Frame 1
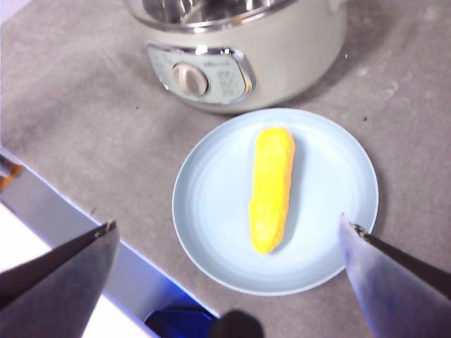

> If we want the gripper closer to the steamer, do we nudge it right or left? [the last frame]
right
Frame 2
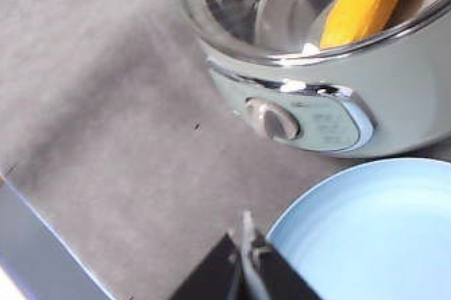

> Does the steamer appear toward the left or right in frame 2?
right
